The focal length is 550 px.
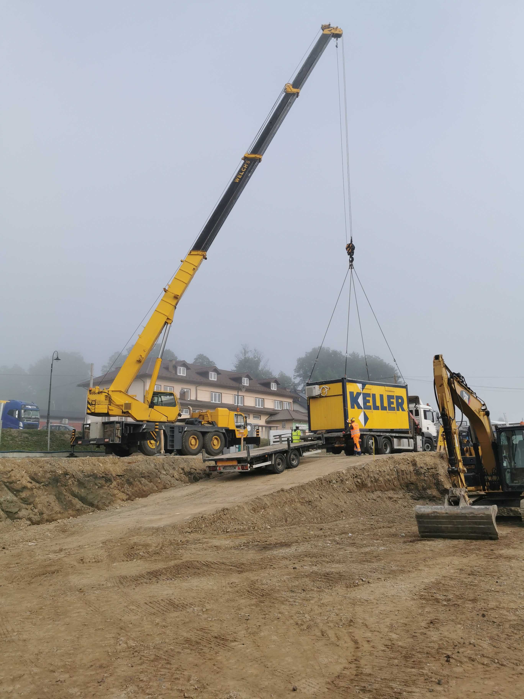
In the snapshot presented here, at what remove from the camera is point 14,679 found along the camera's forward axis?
487cm

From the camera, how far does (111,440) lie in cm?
2245

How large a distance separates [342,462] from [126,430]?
9.36 meters

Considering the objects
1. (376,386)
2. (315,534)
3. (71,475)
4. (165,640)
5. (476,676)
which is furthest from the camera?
(376,386)

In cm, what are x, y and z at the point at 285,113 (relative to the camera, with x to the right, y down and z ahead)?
(102, -1044, 2439)

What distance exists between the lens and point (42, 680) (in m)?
4.84

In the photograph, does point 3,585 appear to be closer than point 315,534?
Yes

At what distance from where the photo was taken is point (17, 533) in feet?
45.9

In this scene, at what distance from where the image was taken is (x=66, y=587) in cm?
836

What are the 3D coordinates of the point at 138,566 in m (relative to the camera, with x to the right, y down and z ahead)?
(-2.17, 3.80, 9.66)

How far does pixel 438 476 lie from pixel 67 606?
13.0 m

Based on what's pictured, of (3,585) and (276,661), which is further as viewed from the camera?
(3,585)

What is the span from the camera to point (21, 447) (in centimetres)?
3033

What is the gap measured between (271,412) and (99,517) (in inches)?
2086

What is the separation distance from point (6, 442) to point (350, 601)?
92.3ft

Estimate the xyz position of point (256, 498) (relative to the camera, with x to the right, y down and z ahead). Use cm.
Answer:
(-14, 409, 1516)

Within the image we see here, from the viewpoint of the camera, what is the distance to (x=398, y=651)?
518cm

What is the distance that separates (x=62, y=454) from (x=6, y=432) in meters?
10.0

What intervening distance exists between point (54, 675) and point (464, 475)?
926 cm

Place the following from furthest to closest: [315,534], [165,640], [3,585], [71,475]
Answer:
[71,475]
[315,534]
[3,585]
[165,640]

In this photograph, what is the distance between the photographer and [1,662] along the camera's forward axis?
5.28m

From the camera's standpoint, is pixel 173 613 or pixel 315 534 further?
pixel 315 534

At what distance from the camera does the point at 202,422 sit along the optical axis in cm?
2644
